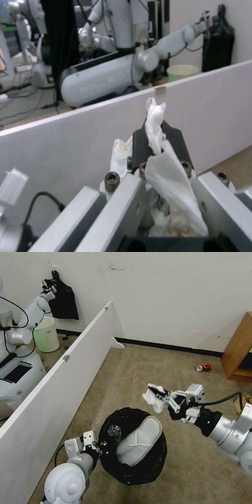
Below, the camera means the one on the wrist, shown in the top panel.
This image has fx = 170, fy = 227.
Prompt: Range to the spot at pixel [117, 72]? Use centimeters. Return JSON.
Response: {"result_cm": 101.8}

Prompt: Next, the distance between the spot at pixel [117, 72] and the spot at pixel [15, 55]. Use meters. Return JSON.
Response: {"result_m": 2.770}

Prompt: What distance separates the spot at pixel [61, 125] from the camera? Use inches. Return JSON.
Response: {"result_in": 21.5}

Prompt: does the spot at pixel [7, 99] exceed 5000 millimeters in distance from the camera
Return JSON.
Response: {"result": false}

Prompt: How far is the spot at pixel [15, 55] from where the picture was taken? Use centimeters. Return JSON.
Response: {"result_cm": 301.4}

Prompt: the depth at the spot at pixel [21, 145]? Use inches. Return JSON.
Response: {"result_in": 20.4}

